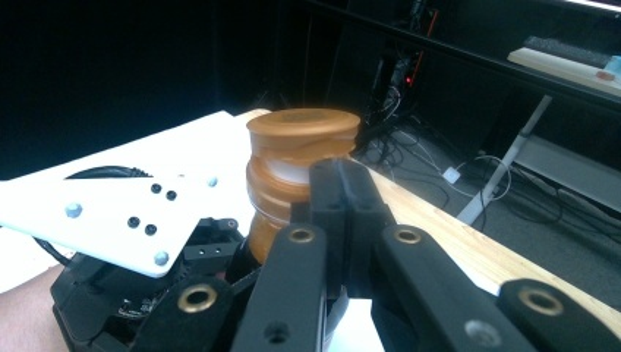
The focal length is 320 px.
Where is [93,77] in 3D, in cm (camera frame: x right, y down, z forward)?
(-63.5, -28.8, 92.4)

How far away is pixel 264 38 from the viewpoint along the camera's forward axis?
135.5 cm

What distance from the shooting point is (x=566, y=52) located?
1.04 m

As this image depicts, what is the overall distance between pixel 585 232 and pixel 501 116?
0.71 metres

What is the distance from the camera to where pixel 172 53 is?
1.07 metres

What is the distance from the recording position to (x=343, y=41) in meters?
1.38

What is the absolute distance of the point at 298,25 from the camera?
51.66 inches

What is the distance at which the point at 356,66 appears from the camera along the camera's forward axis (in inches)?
57.28

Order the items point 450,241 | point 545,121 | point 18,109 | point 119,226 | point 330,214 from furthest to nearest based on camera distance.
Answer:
1. point 545,121
2. point 18,109
3. point 450,241
4. point 119,226
5. point 330,214

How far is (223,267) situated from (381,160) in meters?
1.63

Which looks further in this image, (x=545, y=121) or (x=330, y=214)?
(x=545, y=121)

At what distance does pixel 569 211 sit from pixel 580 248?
276mm

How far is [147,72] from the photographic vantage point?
1.04 m

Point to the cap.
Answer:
(300, 147)

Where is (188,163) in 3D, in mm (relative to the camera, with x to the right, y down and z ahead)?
(-179, -18, 467)

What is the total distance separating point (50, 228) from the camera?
0.349 ft

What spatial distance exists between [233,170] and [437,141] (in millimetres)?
1642

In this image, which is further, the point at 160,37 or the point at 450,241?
the point at 160,37
